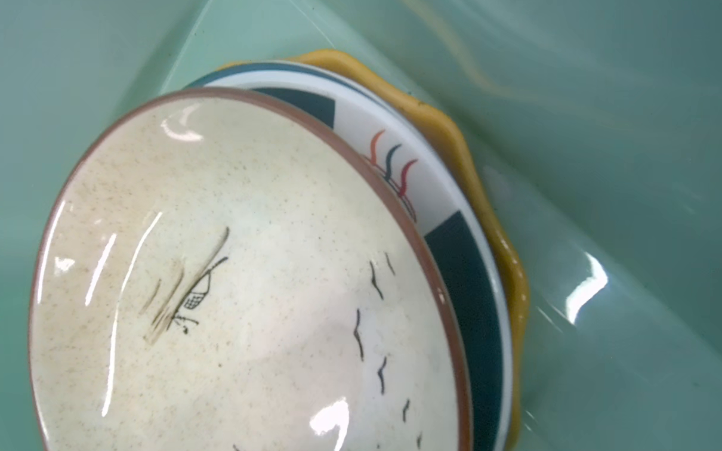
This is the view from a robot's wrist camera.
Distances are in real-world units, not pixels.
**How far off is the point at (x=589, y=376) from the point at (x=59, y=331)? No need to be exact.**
approximately 21 centimeters

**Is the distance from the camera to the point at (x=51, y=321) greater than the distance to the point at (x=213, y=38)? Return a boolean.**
false

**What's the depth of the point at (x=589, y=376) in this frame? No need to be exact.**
approximately 14 centimeters

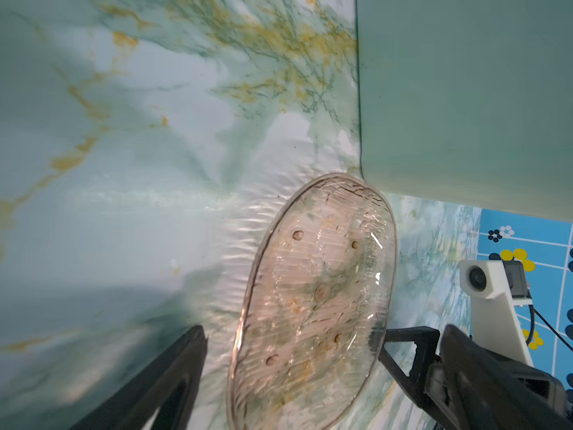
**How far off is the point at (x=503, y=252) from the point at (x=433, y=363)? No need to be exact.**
approximately 60 centimeters

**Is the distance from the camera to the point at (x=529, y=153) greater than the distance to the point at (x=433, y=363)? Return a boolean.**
false

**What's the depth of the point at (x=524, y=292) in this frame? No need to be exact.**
approximately 19 centimeters

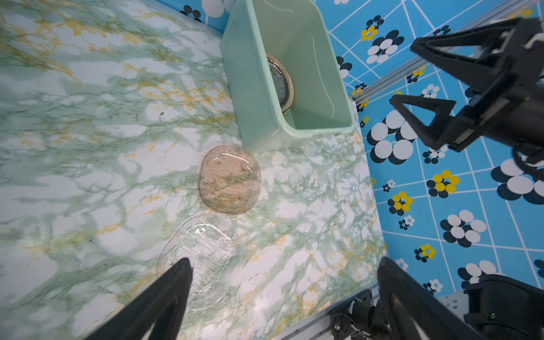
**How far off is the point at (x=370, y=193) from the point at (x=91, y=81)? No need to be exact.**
approximately 88 centimeters

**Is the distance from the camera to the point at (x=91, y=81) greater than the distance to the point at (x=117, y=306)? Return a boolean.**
true

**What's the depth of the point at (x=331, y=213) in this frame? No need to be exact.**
approximately 63 centimeters

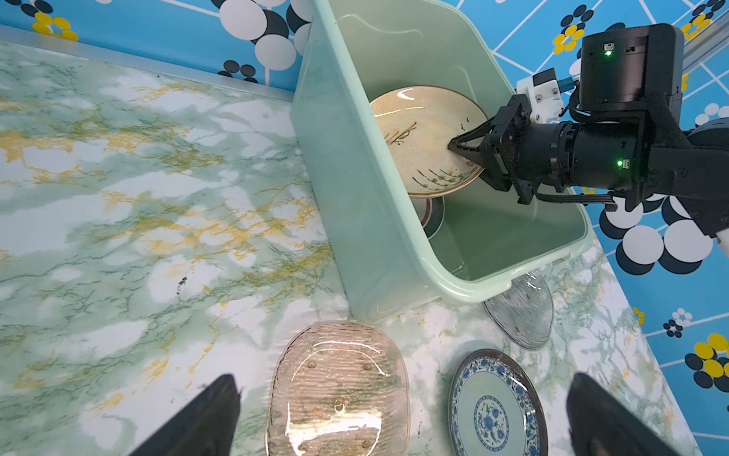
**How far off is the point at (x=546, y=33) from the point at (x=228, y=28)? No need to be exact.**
approximately 50 centimeters

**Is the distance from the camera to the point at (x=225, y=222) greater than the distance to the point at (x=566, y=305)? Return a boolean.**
false

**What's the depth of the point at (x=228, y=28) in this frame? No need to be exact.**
approximately 44 centimeters

